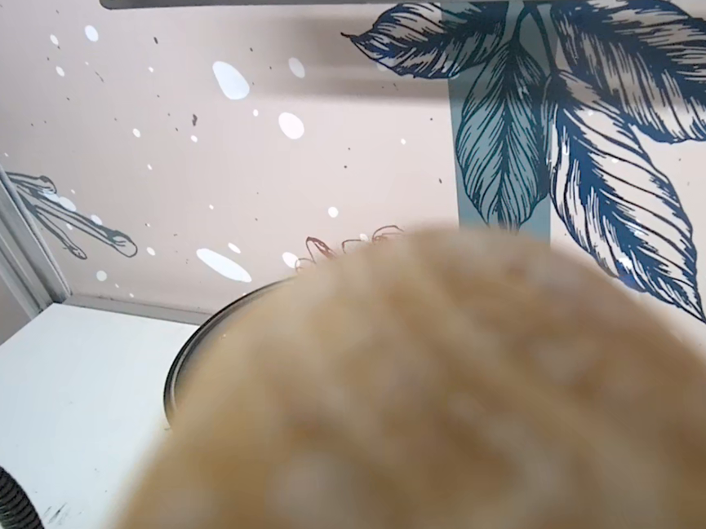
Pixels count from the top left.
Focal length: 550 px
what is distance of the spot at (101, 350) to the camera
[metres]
0.661 metres
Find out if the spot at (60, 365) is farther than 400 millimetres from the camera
Yes
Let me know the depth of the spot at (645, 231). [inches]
16.5 inches
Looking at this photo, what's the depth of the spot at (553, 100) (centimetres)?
40.5 centimetres
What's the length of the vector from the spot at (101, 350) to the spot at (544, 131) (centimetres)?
51.4 centimetres
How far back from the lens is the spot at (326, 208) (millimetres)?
557 millimetres
